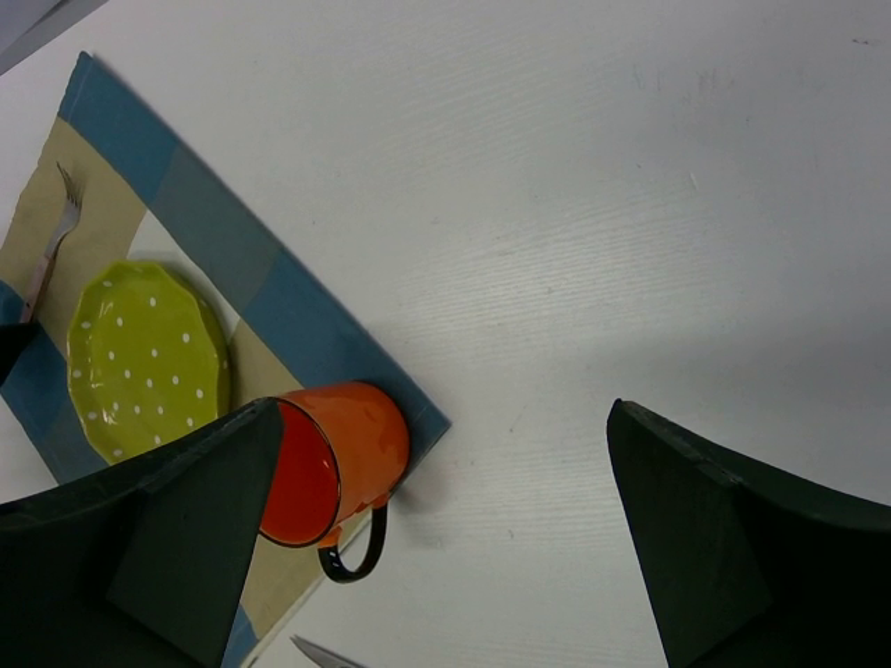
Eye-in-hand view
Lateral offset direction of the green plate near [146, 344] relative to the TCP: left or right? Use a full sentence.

The side of the gripper that the green plate near [146, 344] is on is the left.

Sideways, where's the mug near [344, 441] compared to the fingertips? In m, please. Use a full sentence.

The lateral move that lines the hand up with the mug near [344, 441] is 0.055 metres to the left.

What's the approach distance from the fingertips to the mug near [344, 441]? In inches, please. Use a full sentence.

Projected onto the approach axis, the distance from the fingertips to the mug near [344, 441] comes to 2.9 inches.

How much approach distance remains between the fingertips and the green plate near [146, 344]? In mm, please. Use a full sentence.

The fingertips would draw even with the green plate near [146, 344] after a forward move of 217 millimetres.

